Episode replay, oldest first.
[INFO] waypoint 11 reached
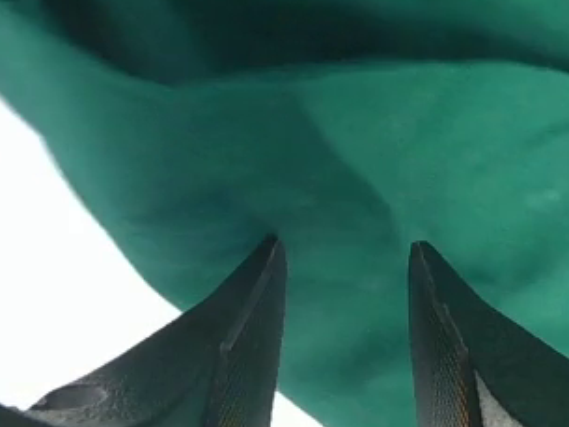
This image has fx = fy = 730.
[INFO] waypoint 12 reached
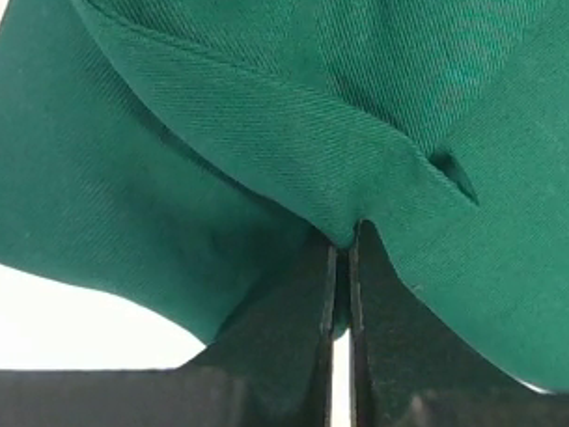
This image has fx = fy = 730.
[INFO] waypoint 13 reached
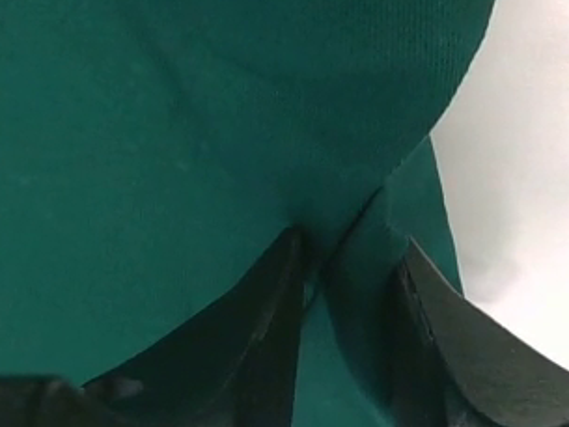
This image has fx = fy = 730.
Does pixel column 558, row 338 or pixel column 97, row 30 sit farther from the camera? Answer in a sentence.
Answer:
It's pixel column 558, row 338.
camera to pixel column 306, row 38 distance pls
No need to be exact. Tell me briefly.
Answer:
Around 13 centimetres.
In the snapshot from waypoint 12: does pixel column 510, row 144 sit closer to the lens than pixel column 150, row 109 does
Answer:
no
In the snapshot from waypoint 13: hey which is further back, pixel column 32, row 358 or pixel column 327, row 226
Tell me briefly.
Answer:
pixel column 32, row 358
